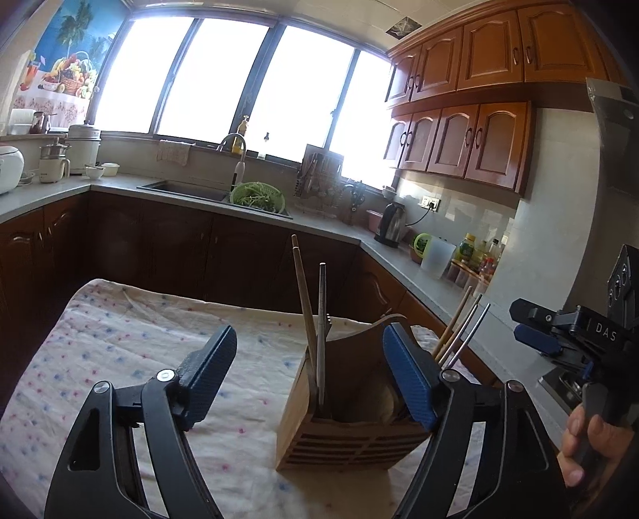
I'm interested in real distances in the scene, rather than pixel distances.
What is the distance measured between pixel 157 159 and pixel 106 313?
55.09 inches

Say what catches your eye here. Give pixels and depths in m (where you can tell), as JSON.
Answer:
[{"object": "slatted wooden utensil holder", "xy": [352, 422]}, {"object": "thin metal handle", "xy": [321, 319]}, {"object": "flowered cloth", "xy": [119, 351], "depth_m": 0.250}]

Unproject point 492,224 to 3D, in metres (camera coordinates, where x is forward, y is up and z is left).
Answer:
(0.979, 0.192, -0.933)

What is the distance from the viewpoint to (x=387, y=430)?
165 mm

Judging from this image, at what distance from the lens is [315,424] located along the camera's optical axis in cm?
15.4

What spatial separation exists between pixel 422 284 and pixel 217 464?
0.793 m

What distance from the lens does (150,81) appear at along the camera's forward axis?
1196 millimetres

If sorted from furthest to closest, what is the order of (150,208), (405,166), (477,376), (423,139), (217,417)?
(405,166) → (423,139) → (150,208) → (477,376) → (217,417)

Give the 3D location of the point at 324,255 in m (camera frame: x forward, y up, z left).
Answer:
(1.197, 0.033, -0.083)

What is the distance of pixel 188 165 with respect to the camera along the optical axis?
4.480 ft

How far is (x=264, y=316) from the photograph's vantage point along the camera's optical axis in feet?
1.380

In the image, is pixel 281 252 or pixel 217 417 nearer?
pixel 217 417

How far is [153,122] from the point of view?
1338 millimetres

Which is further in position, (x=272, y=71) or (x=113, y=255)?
(x=272, y=71)

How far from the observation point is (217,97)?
140.7cm

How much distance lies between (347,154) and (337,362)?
5.912ft

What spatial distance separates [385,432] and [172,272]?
3.824ft

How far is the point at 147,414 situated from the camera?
5.1 cm
